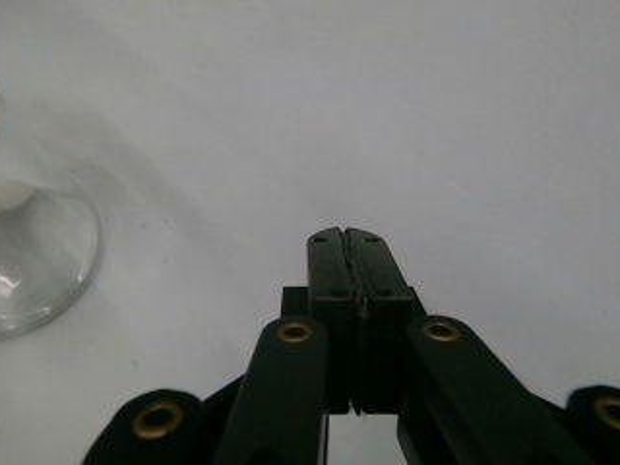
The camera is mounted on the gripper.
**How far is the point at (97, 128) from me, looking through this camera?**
22.3 cm.

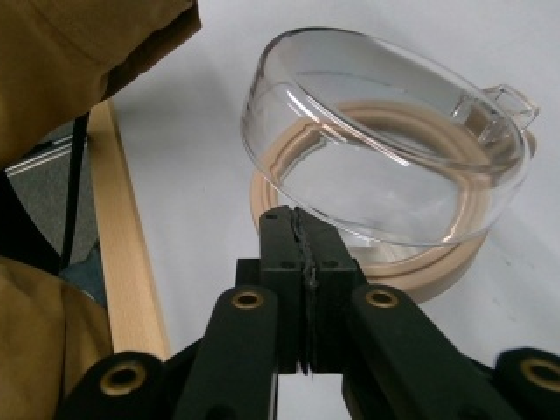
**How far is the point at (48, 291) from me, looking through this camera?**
23.1 cm.

